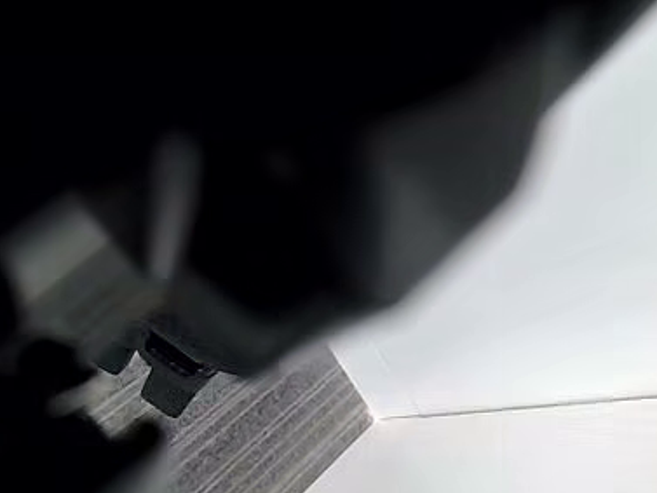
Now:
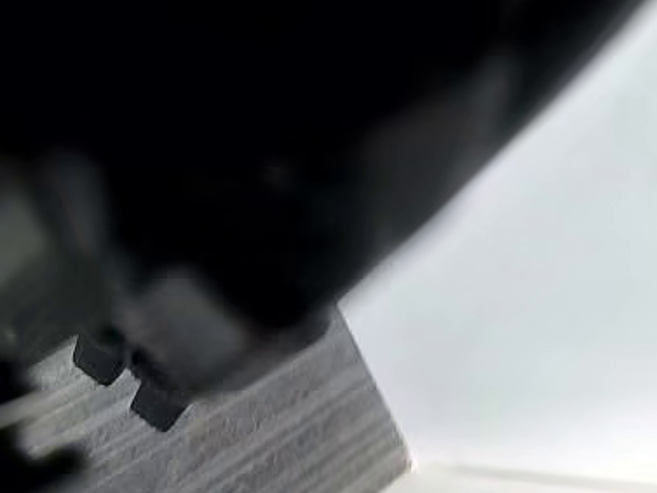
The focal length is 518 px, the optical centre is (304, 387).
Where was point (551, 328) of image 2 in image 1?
[482, 267]
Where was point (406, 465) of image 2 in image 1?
[368, 421]
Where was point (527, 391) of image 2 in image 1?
[469, 333]
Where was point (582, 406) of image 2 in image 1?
[521, 340]
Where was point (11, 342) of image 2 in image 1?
on the gripper
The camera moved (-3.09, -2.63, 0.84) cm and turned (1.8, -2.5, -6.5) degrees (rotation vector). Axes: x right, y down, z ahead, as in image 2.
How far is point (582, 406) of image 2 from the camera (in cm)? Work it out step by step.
Match in image 1: (521, 340)
Lens distortion: small
Without the rotation = (521, 340) rotated by (-1.8, 2.5, 6.5) degrees = (551, 382)
Parallax in x = 551 - 582 = -31 px
Pixels from centre = 551 - 304 = 247 px
Depth = (focal length * move right - pixels from centre * move ahead) / parallax = (518 * (-3.09) - 247 * 0.84) / (-31) = (-1600.62 - 207.48) / (-31) = -1808.1 / (-31) = 58.3 cm
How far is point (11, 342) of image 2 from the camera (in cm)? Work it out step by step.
Match in image 1: it moves with the camera, so can't triangulate
Estimated depth: about 7.4 cm
